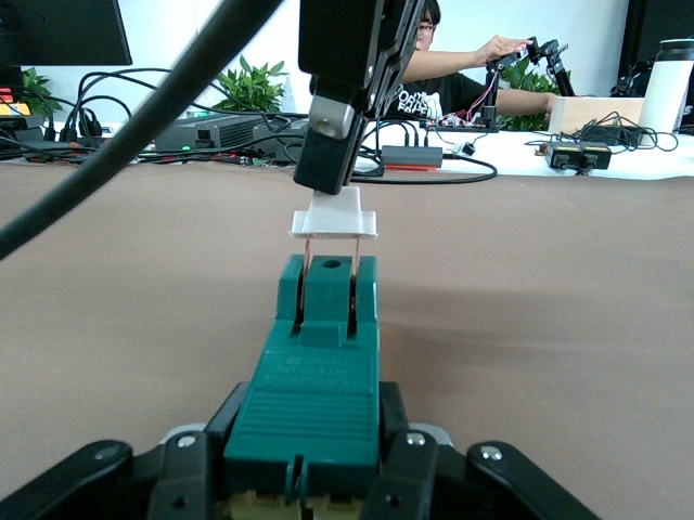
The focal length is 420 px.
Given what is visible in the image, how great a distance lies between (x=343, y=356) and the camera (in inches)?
6.01

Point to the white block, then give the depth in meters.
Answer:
(334,215), 0.188 meters

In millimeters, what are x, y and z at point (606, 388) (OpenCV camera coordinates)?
(114, 55, 185)

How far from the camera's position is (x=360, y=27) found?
0.147m

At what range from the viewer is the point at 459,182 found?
1.772ft

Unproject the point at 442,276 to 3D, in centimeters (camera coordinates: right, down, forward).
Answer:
(6.4, 0.8, 28.9)

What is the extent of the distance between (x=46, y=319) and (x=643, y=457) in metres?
0.293

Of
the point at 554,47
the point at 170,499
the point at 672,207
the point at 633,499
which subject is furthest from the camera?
the point at 554,47

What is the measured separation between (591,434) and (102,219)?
1.385 feet

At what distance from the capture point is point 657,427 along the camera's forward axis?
0.164 metres

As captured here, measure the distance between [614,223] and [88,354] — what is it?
43.6 centimetres

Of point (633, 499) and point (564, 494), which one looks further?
point (633, 499)

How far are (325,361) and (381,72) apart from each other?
123mm

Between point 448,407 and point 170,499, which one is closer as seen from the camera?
point 170,499

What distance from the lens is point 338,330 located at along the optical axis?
0.158 metres

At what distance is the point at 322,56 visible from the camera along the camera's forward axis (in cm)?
15.6

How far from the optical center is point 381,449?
12.5cm

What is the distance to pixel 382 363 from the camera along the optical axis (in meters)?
0.201
